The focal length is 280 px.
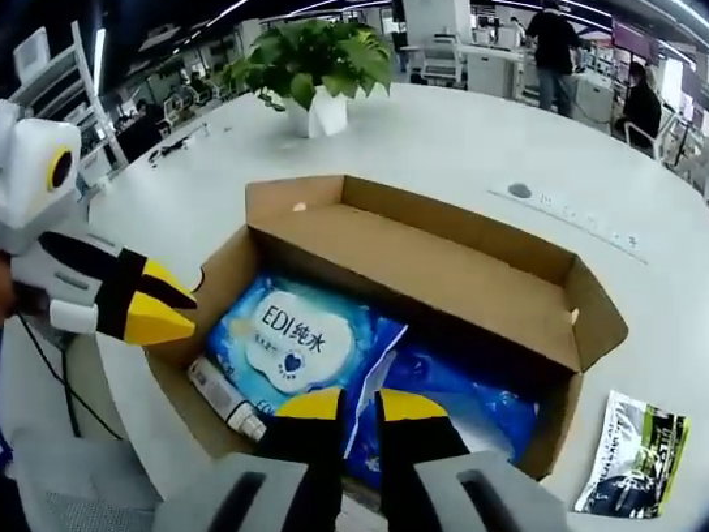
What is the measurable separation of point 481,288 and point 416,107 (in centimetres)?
66.5

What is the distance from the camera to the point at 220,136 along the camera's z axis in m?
0.81

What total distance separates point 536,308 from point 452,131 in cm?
48.9

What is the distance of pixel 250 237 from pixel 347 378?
15.9 centimetres

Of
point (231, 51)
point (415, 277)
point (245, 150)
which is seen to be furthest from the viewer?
point (231, 51)

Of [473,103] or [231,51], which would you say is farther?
[231,51]

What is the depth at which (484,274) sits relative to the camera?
0.22 metres

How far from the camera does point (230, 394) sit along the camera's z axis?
0.20 m

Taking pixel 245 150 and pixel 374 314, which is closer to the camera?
pixel 374 314

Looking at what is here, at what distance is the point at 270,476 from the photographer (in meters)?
0.05

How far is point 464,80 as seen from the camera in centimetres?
232.8

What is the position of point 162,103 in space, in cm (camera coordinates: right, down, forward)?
(-380.8, -321.4, 371.5)

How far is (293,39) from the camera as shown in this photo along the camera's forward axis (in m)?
0.36

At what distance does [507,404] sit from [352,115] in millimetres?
738

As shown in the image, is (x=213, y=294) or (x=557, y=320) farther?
(x=213, y=294)

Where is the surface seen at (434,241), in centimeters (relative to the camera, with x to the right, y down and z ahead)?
(8.3, -2.5, 27.7)

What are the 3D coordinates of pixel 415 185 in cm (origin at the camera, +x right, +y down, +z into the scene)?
(9.2, -12.2, 39.8)

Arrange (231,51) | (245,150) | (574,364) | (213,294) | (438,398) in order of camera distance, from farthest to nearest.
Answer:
(231,51) → (245,150) → (213,294) → (438,398) → (574,364)

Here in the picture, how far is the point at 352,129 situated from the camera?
592mm

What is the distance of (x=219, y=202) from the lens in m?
0.47

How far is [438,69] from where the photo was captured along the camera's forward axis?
2388 mm

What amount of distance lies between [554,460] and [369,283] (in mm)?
160

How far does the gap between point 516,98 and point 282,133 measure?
290.2cm
